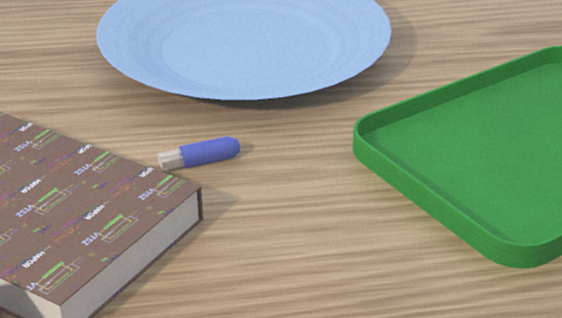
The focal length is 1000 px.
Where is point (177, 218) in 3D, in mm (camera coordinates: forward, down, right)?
(614, 36, -63)

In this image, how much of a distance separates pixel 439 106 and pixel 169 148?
20.3 cm

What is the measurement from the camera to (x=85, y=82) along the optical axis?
78.4 cm

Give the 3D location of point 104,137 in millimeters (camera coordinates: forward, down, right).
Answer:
(718, -15, -125)

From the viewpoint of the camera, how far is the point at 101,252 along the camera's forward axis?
57.0cm

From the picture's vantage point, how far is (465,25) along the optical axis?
2.834ft

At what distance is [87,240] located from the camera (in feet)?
1.90

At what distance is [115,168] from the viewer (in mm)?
639

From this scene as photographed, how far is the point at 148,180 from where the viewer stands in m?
0.63

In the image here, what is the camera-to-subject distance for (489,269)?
23.41 inches

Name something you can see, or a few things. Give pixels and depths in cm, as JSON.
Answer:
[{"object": "plate", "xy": [243, 33], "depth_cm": 84.3}, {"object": "plug", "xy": [200, 153], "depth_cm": 67.9}, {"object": "book", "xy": [48, 217], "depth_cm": 59.7}, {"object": "tray", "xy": [536, 152], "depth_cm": 69.3}]

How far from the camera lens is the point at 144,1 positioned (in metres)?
0.86

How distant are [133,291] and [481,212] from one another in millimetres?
224
